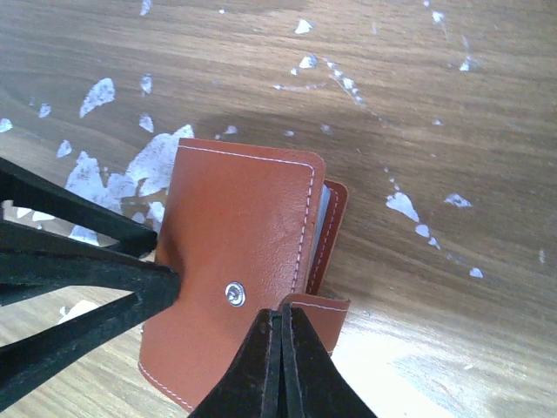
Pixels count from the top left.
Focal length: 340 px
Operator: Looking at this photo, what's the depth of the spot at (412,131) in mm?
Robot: The camera depth at the spot at (412,131) is 128 mm.
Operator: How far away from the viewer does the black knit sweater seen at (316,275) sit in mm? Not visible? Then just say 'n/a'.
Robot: n/a
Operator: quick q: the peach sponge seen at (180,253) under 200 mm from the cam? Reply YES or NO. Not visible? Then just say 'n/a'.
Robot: n/a
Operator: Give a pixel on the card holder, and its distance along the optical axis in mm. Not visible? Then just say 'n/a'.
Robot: (235,235), 119 mm
